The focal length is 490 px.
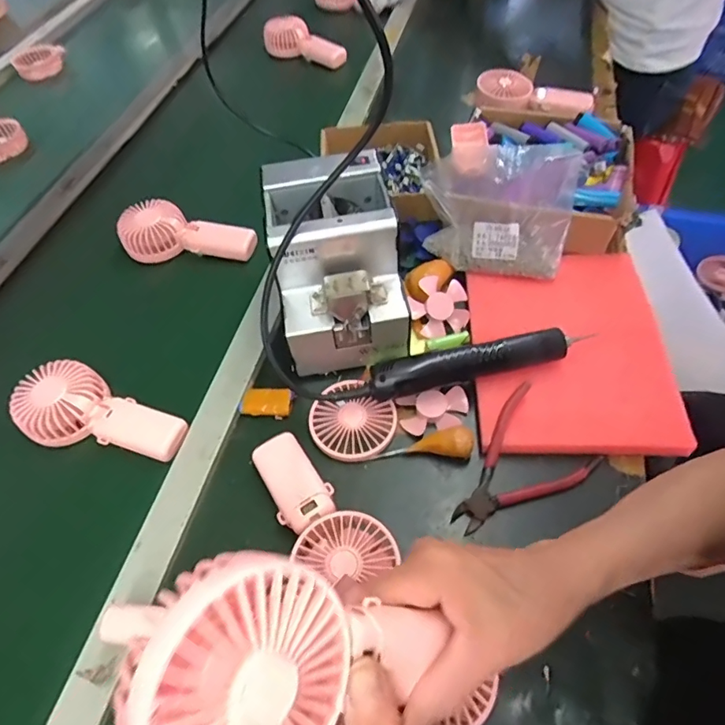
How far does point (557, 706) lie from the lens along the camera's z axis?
356 millimetres

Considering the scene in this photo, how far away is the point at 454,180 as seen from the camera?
2.025ft

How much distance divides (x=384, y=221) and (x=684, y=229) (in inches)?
26.55

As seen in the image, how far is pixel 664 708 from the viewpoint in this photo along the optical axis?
0.382 m

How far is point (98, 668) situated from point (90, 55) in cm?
119.2

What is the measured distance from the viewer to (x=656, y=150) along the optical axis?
101.1 cm

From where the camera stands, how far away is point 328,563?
1.264 ft

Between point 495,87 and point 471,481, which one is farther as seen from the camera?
point 495,87

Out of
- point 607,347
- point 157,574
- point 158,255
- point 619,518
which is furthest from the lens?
point 158,255

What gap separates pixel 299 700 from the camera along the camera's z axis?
0.197m

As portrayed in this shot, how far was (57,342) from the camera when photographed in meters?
0.712

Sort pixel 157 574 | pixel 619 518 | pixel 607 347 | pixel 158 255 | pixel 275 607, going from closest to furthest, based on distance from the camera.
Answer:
pixel 275 607
pixel 619 518
pixel 157 574
pixel 607 347
pixel 158 255

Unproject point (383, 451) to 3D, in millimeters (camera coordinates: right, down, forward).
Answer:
(20, 87, 479)

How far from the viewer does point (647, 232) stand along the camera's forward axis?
0.788 meters

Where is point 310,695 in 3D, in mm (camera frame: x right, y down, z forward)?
(-21, 136, 200)

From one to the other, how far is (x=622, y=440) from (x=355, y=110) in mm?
628

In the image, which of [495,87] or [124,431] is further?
[495,87]

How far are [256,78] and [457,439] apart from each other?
90.1cm

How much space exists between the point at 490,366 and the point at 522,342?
39 mm

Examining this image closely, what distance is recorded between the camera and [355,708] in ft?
0.703

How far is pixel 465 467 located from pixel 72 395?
0.403 m

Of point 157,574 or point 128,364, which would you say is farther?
point 128,364

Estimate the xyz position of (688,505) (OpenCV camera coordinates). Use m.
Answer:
(0.216, 0.095, 0.326)
